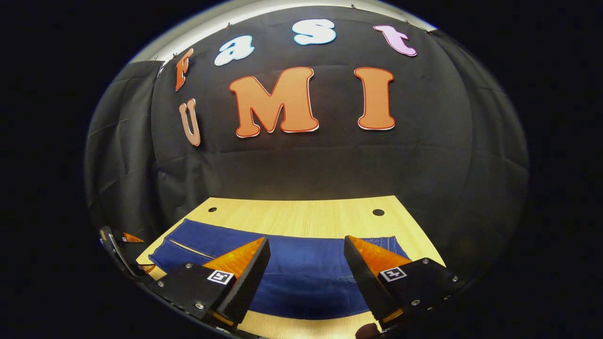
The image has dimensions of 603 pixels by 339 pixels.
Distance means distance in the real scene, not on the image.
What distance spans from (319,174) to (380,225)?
346mm

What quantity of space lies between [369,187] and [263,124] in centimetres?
55.4

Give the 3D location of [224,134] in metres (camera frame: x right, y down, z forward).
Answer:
(-0.356, -0.203, 0.610)

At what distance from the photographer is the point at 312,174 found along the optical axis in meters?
0.644

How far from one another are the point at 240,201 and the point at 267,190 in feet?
0.602

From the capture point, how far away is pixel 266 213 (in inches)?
25.11

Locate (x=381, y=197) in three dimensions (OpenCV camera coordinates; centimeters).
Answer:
(39.7, 13.6, 68.1)

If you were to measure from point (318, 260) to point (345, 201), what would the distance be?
1.287 feet

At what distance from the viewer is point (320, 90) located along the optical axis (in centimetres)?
47.1

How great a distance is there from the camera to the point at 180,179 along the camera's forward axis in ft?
2.380

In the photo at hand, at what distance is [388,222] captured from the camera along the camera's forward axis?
48.9cm

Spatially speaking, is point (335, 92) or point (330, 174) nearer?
point (335, 92)

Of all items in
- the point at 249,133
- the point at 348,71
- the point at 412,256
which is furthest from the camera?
the point at 249,133

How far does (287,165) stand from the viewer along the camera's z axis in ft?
2.098

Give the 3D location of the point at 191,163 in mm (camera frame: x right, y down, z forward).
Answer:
(-638, -66, 699)

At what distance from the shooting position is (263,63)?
17.73 inches

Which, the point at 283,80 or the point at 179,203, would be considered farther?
the point at 179,203

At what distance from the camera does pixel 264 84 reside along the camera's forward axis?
0.486m

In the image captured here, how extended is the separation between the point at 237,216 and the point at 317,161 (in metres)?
0.453

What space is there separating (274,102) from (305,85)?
139 mm

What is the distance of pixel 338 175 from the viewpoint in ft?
2.070

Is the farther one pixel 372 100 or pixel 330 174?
pixel 330 174

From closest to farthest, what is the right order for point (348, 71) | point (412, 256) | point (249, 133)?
point (412, 256) → point (348, 71) → point (249, 133)
